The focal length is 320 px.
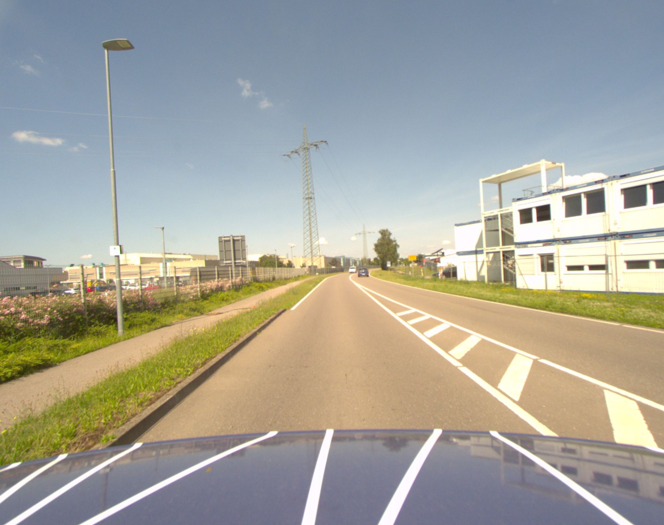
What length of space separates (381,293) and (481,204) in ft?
41.3

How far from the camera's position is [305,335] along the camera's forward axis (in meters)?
8.07

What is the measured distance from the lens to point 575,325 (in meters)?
8.22

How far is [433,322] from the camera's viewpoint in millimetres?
9159

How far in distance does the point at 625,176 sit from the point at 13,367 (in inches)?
870

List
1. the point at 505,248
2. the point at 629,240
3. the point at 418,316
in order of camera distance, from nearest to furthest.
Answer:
the point at 418,316 < the point at 629,240 < the point at 505,248

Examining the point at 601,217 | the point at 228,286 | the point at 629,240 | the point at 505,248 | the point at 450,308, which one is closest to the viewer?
the point at 450,308

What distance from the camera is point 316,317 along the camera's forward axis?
10.8 meters

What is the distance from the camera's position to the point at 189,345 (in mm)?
6133

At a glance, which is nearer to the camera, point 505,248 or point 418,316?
point 418,316

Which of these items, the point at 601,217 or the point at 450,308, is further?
the point at 601,217

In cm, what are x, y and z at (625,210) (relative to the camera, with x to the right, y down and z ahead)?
(1387, -245, 1528)

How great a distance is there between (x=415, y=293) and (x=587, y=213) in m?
9.44

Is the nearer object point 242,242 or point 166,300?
point 166,300

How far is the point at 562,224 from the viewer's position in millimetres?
17296

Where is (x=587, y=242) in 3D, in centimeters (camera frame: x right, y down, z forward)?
(1290, -97, 1625)

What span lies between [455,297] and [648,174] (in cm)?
974

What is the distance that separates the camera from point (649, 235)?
14215 millimetres

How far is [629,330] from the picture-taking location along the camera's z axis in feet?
24.6

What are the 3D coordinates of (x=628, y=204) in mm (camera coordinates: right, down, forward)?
(14370, -2786, 15655)

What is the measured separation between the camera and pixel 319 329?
8.82 metres

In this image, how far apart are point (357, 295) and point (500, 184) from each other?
17.1m

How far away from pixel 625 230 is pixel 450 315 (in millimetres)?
11268
